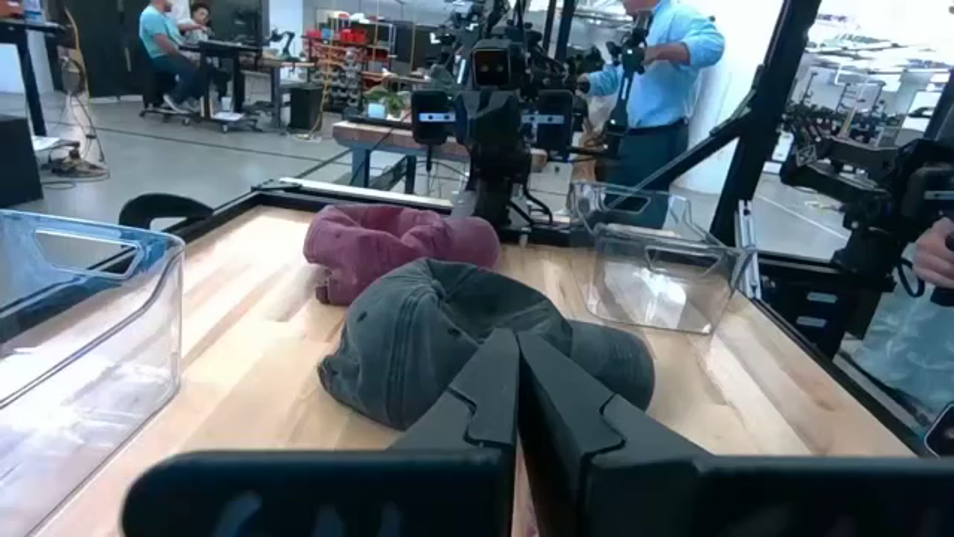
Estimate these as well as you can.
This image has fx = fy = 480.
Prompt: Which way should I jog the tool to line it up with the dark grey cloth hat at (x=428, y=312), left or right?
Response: left

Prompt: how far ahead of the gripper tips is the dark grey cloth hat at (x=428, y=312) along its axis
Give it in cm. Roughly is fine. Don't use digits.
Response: twenty centimetres

